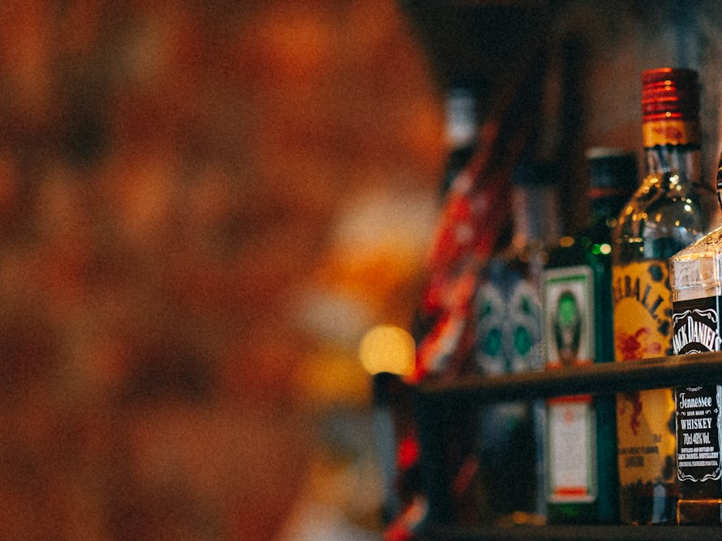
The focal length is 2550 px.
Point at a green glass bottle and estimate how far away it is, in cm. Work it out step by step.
Location: (579, 347)
Edge pixels: (573, 521), (598, 148)
Apparent size = sqrt((598 - 573)^2 + (521 - 148)^2) = 374 px
Actual size: about 23.2 cm
Depth = focal length * actual size / apparent size = 2550 * 23.2 / 374 = 158.2 cm
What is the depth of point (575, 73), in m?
1.84
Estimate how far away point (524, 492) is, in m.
1.71
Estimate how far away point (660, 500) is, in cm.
152.0
